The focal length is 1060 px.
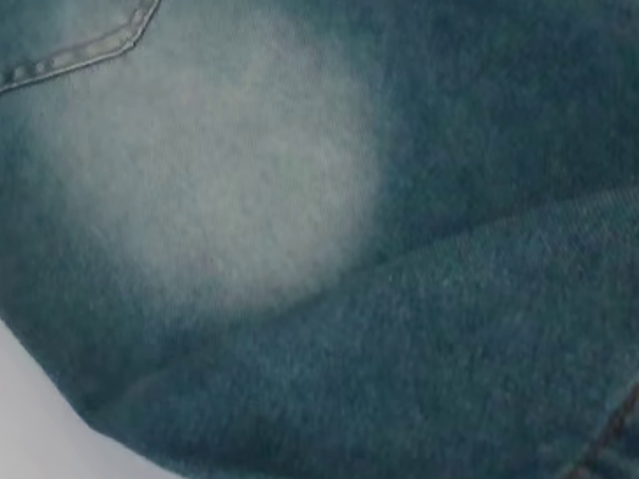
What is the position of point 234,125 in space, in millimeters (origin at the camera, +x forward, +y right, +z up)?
(336, -27, 36)

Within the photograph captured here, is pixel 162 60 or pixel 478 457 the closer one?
pixel 478 457

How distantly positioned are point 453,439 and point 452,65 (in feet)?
0.38

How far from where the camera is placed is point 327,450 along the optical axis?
0.26 metres

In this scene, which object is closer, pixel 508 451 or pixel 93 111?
pixel 508 451

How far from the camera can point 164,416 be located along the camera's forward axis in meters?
0.28

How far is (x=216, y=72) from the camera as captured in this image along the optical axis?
34.9 centimetres

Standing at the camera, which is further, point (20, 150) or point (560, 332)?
point (20, 150)

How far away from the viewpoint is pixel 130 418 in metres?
0.28

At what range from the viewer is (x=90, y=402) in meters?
0.30

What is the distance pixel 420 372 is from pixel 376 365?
11mm

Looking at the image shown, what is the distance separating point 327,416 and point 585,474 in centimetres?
6.1

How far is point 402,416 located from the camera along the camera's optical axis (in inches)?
10.26

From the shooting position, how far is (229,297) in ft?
1.02

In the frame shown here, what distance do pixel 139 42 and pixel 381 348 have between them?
161 millimetres

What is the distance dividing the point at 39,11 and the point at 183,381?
6.89 inches

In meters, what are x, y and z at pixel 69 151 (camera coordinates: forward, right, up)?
(0.354, -0.084, 0.030)

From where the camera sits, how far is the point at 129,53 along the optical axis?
0.36 meters

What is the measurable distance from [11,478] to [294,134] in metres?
0.13

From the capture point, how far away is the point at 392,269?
0.861ft

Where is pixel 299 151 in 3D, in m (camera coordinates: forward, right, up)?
(0.323, -0.006, 0.027)
